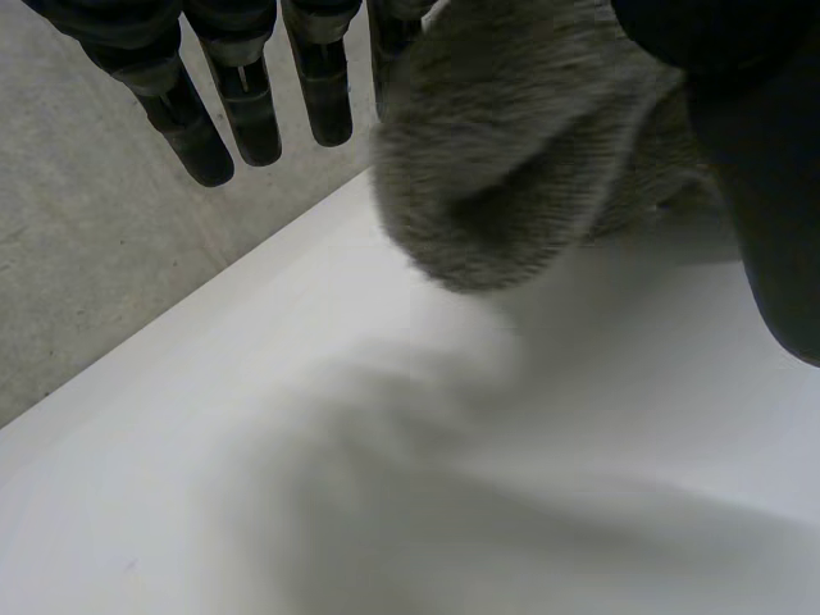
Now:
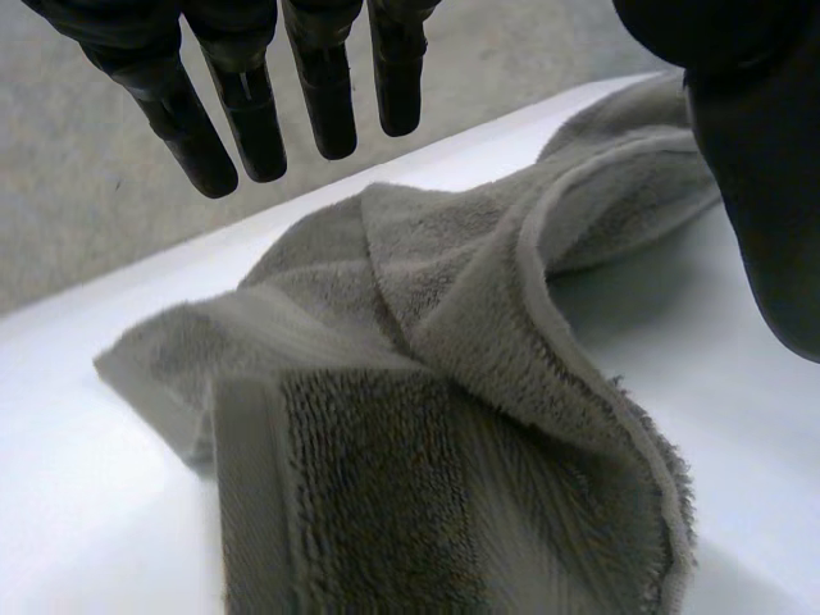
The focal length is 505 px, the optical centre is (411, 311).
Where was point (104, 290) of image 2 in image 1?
[5, 454]
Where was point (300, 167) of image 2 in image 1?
[229, 225]
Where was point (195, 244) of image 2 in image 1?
[122, 353]
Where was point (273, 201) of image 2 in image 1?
[207, 274]
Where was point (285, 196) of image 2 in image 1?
[219, 265]
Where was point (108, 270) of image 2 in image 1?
[2, 423]
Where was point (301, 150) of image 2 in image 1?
[226, 205]
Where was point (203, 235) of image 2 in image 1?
[127, 339]
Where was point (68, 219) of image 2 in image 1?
out of view
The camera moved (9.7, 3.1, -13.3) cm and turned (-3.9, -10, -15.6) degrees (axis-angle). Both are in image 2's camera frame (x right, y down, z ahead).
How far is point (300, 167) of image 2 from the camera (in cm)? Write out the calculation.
Same point in image 1: (229, 225)
Lens distortion: small
Without the rotation = (229, 225) rotated by (3.9, 10, 15.6) degrees = (354, 161)
Shift in x = 354 - 300 = 54 px
Pixels from centre = 354 - 411 = -57 px
Depth = (focal length · move right - pixels from centre · move ahead) / shift = (505 · 9.7 - (-57) · (-13.3)) / 54 = (4898.5 - 758.1) / 54 = 4140.4 / 54 = 76.7 cm
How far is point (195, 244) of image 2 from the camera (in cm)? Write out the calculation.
Same point in image 1: (122, 353)
Lens distortion: small
Without the rotation = (122, 353) rotated by (3.9, 10, 15.6) degrees = (232, 255)
Shift in x = 232 - 195 = 37 px
Pixels from centre = 232 - 411 = -179 px
Depth = (focal length · move right - pixels from centre · move ahead) / shift = (505 · 9.7 - (-179) · (-13.3)) / 37 = (4898.5 - 2380.7) / 37 = 2517.8 / 37 = 68.0 cm
